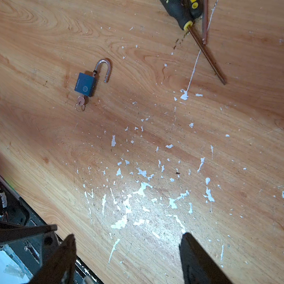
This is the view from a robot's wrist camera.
what correction lines the end effector up with the blue padlock near (86, 84)? horizontal and vertical
Tell me briefly.
The offset is 7.8 centimeters left and 4.0 centimeters up.
Ignoring left-right and up-down, how far ahead of the fingers along the gripper's axis is the blue padlock near (86, 84)? Tell me briefly.
Approx. 27.6 centimeters.
